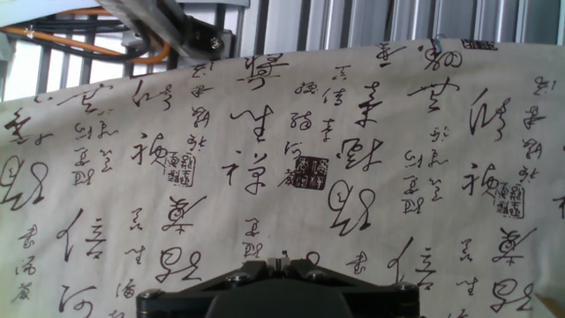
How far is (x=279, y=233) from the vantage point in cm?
36.9

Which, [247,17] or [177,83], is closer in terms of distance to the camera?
[177,83]

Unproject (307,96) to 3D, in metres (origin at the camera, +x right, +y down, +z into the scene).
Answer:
(0.021, -0.055, 0.372)

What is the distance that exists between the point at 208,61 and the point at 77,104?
0.388ft

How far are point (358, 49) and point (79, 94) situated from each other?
24.3 centimetres

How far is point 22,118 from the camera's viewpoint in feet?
1.08

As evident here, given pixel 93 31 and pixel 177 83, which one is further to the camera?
pixel 93 31

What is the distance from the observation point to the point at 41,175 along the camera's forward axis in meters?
0.37

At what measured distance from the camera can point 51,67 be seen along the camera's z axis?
14.89 inches

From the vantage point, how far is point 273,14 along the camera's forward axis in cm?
37.5

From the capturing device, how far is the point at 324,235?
36.9 centimetres

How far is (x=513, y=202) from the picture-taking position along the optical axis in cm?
36.9

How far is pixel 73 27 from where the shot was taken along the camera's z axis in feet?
1.24

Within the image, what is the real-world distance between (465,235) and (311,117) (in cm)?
17.9

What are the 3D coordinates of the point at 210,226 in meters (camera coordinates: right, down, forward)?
(-0.069, 0.066, 0.370)

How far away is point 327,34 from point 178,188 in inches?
7.86

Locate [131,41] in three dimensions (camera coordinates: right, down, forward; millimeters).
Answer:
(-142, -104, 369)

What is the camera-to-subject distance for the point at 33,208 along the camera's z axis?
1.221 ft

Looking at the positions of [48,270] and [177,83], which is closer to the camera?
[177,83]

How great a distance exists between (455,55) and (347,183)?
0.15 metres

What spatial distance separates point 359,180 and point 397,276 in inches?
3.68
